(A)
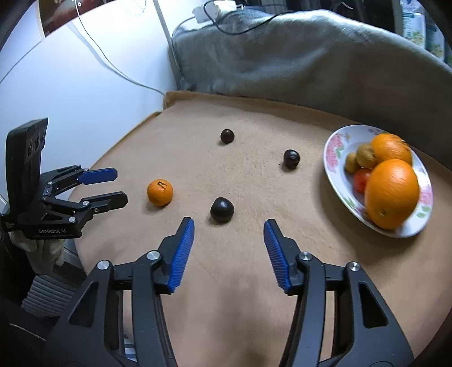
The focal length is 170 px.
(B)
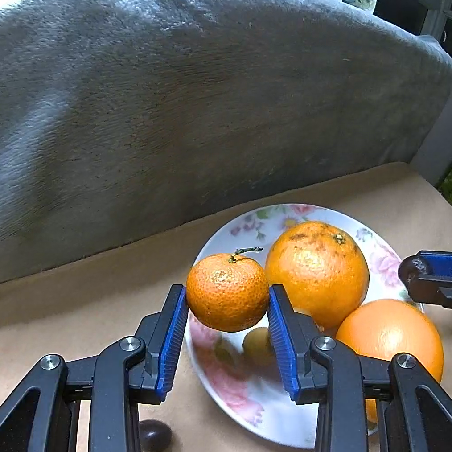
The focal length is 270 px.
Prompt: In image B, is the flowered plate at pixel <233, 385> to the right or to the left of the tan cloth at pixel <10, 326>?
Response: right

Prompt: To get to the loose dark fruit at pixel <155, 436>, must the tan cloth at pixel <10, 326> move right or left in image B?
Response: right

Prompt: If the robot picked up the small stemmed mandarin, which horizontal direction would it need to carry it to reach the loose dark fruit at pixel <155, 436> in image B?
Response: left

